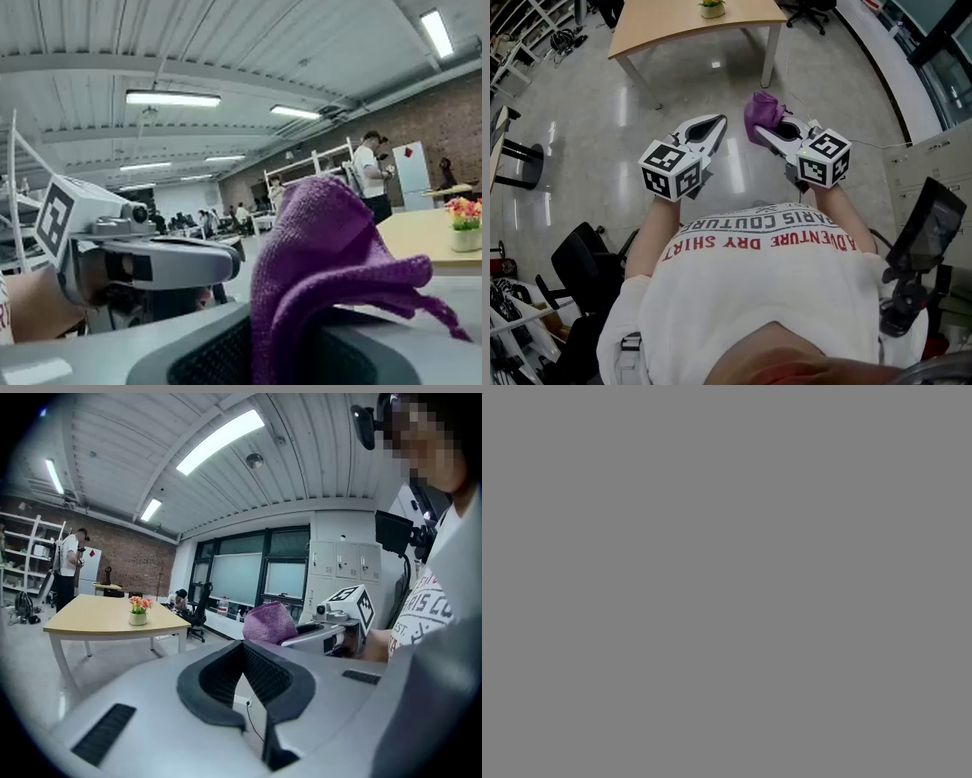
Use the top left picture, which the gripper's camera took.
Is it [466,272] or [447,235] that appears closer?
[466,272]

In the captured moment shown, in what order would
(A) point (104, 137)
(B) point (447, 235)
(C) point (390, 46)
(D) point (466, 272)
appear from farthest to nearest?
(A) point (104, 137)
(C) point (390, 46)
(B) point (447, 235)
(D) point (466, 272)

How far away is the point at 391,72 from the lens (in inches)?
132.45

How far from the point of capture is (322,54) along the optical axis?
2821 millimetres

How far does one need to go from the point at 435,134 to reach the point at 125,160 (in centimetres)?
686.7

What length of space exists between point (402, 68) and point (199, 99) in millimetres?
3692

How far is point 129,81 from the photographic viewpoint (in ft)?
9.099

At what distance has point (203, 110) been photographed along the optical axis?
13.640 feet

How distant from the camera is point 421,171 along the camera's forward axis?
3.118 metres

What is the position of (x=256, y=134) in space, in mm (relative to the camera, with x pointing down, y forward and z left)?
(-1397, 5250, -350)

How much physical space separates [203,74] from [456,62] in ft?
14.380

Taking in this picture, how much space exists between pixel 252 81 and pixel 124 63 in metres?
1.758

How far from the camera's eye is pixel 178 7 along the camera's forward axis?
1.771m

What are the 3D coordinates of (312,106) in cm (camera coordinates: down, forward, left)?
(-195.3, 464.2, -155.9)

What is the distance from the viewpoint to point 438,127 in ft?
10.503

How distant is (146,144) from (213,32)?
10.809 ft

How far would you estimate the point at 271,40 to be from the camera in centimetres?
245.0

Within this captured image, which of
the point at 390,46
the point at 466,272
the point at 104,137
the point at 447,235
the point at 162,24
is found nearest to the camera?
the point at 466,272

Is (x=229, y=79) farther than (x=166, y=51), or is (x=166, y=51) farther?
(x=229, y=79)

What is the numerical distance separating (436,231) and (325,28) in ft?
8.666

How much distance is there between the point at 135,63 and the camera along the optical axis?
90.80 inches

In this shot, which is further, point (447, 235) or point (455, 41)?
point (455, 41)

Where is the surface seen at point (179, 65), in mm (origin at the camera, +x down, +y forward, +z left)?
(-1592, 2605, 803)
